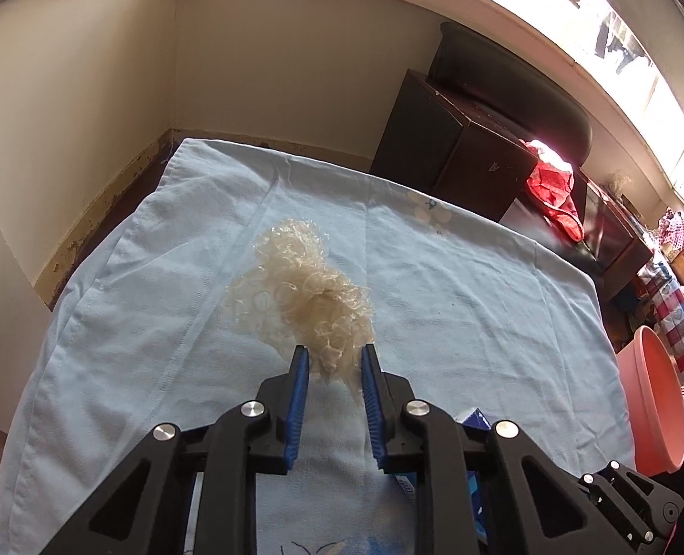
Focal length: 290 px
camera-to-plastic-wrap wad at (x=305, y=291) distance (mm): 126
the spot at pixel (x=277, y=481) z-depth (mm): 111
the spot at pixel (x=148, y=260) / the plastic-wrap wad at (x=305, y=291) distance (mm): 120
the spot at pixel (x=366, y=185) depth estimate (mm): 267
the spot at pixel (x=541, y=369) distance from viewpoint (mm): 199
